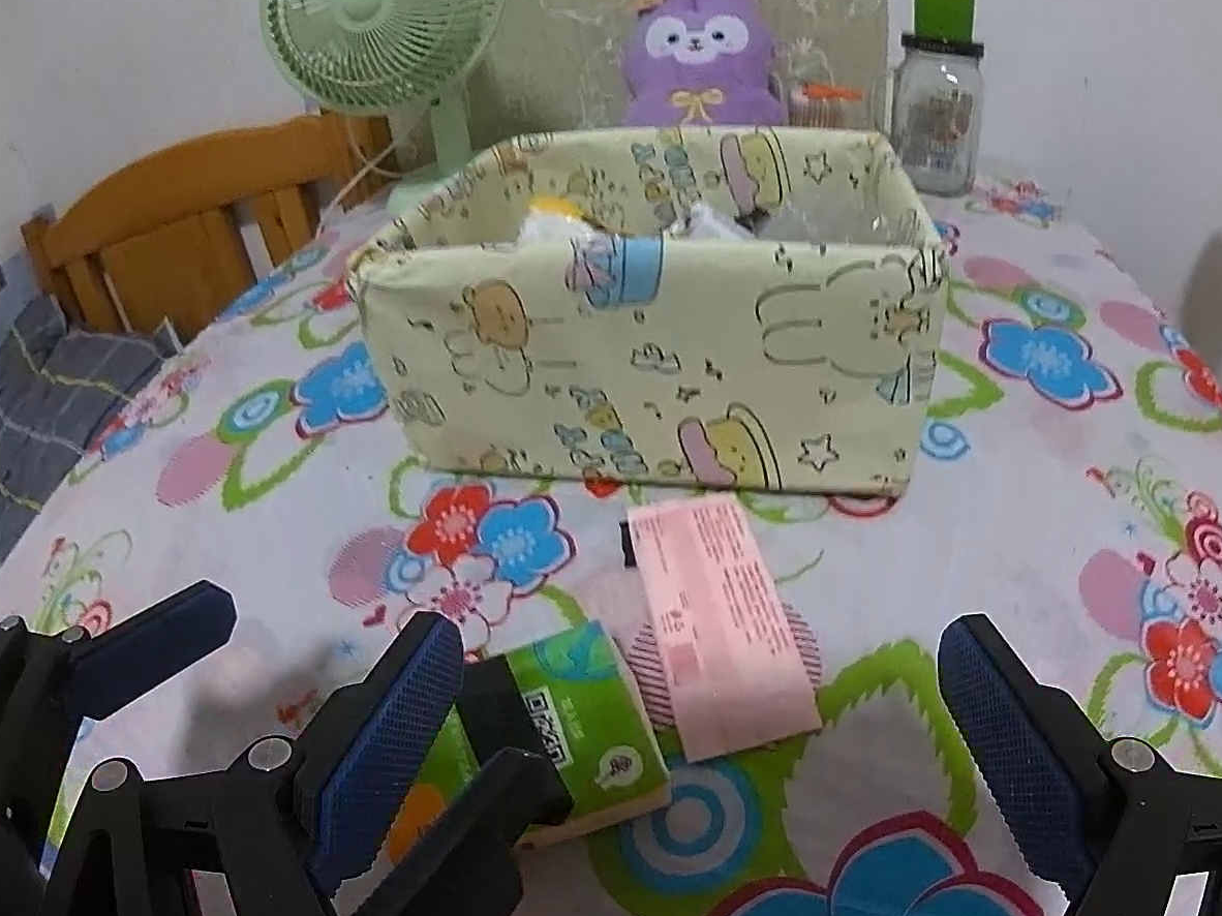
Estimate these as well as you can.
Not the length, the width: how wide is the pink packet seen at (735, 673), in centimeters? Just the number.
3.9
